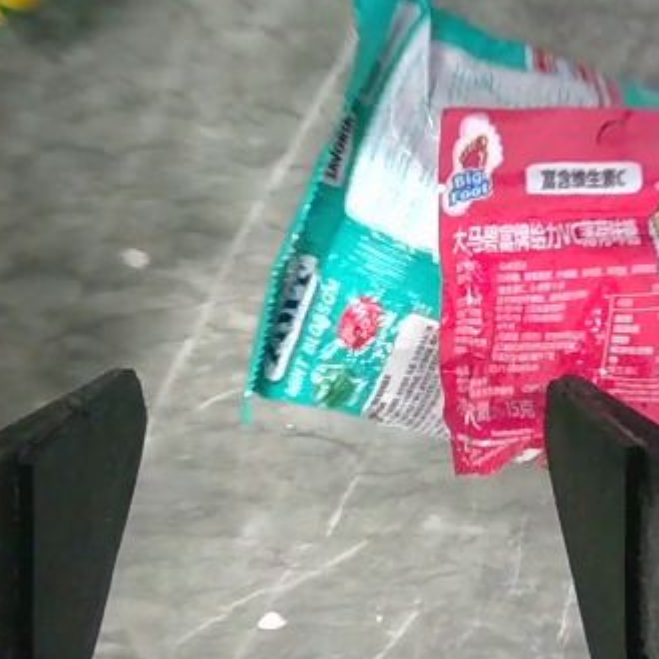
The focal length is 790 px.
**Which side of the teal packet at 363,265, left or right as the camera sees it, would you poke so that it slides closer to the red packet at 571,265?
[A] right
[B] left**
B

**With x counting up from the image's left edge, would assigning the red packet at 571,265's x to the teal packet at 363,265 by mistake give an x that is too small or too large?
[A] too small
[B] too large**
B

